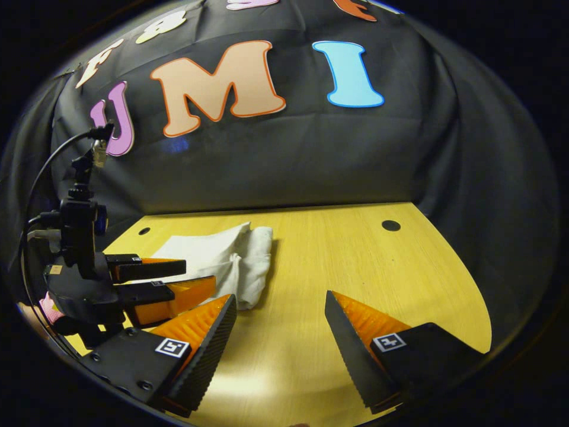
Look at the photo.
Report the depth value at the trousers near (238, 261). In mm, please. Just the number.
320
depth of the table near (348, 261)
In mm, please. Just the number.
387
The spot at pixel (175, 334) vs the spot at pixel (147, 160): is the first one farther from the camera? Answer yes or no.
no
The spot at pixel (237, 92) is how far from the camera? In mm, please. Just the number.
413
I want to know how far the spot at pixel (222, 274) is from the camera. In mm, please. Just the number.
304
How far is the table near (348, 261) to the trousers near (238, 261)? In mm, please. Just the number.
232
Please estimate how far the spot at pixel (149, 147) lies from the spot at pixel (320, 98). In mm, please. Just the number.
568
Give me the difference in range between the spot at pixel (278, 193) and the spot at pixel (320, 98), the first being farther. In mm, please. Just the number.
165
